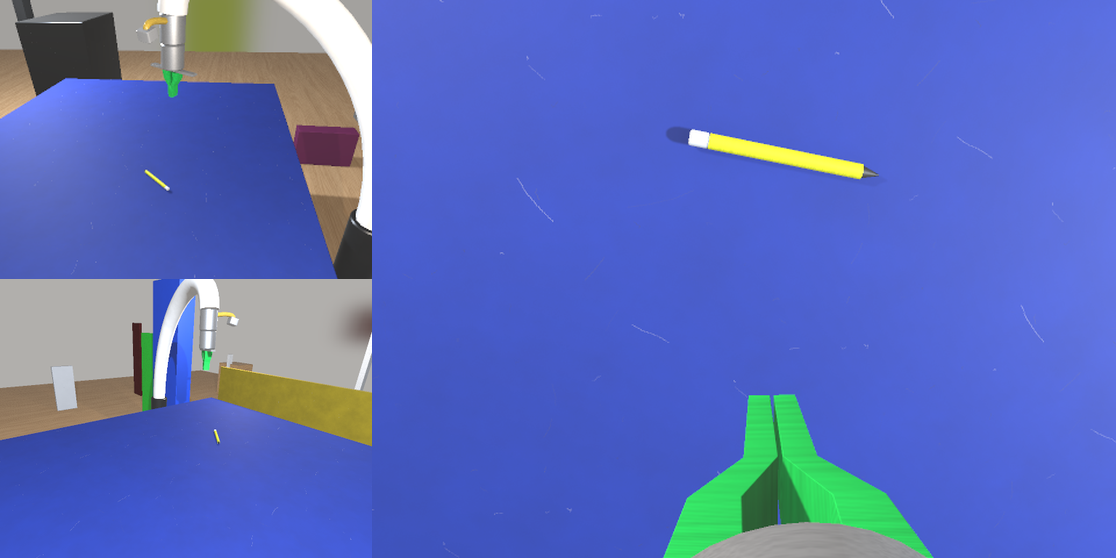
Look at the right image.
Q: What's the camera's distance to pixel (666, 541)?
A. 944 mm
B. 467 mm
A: B. 467 mm
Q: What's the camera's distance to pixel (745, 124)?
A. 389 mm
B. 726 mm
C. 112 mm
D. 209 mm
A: A. 389 mm
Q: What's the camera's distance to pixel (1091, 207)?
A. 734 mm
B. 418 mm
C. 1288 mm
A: B. 418 mm
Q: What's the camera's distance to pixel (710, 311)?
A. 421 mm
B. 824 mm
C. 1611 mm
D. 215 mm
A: A. 421 mm
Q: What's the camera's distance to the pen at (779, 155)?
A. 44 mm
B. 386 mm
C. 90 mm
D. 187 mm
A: B. 386 mm
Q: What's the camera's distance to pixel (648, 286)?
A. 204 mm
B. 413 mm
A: B. 413 mm
